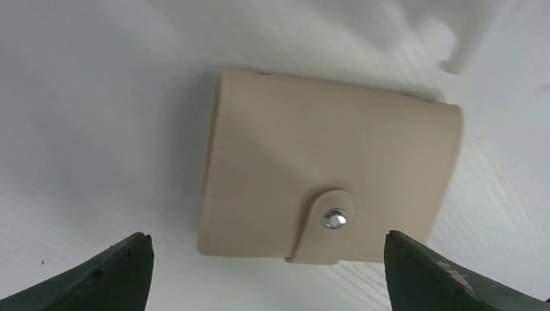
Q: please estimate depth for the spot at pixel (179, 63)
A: 6.1 inches
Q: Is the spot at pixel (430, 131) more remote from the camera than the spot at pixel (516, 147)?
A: no
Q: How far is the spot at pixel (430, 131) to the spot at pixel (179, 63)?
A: 4.1 inches
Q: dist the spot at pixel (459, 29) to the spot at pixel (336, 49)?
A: 2.1 inches
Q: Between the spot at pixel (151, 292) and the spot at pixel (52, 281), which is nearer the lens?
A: the spot at pixel (52, 281)
